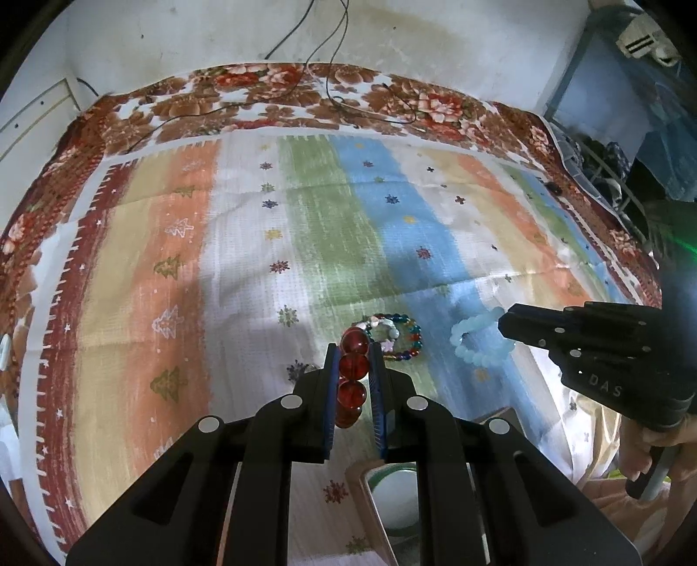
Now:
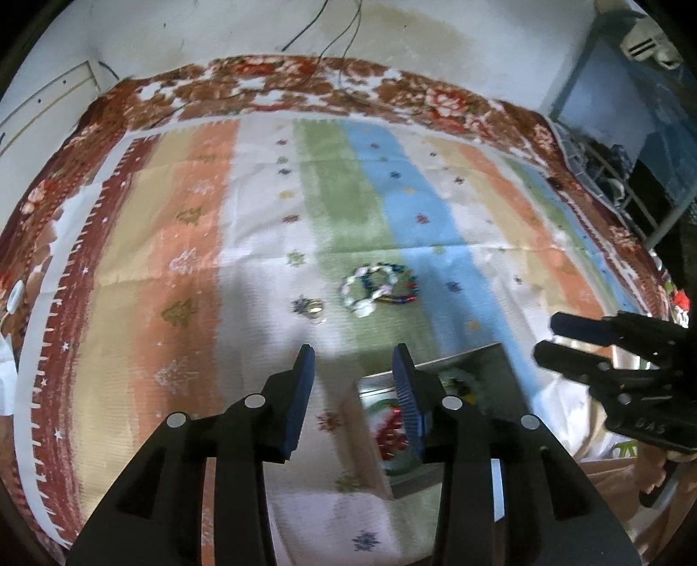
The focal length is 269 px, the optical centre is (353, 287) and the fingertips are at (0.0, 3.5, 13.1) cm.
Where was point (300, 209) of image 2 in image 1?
[290, 252]
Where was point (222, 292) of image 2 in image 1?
[211, 361]
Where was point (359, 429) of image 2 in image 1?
[363, 496]
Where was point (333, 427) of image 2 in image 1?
[339, 497]
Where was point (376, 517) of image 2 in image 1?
out of view
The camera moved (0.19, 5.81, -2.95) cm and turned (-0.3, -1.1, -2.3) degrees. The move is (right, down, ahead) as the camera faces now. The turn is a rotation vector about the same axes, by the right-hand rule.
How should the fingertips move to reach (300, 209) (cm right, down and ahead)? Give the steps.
In image 1: (290, 252)
Lens distortion: too large to triangulate
Depth ~ 34.1 cm
Right of the camera ~ -7.0 cm
Down from the camera ~ -10.4 cm
Offset = (right, down, depth) - fingertips = (-7.0, -10.4, 34.1) - (0.0, 3.5, 13.1) = (-7.0, -13.9, 21.0) cm
If I closed now, would that point be between the fingertips? no
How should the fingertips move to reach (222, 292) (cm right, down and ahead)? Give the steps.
In image 1: (211, 361)
Lens distortion: too large to triangulate
Depth ~ 25.4 cm
Right of the camera ~ -13.5 cm
Down from the camera ~ 0.5 cm
Offset = (right, down, depth) - fingertips = (-13.5, 0.5, 25.4) - (0.0, 3.5, 13.1) = (-13.5, -3.0, 12.3) cm
If I closed now, would that point be between the fingertips? no
